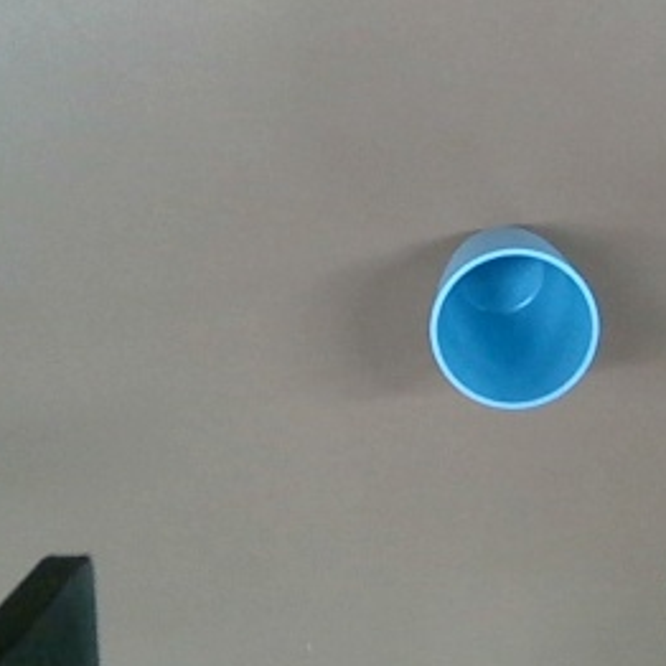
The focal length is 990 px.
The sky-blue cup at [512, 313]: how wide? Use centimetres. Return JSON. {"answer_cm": 8.2}
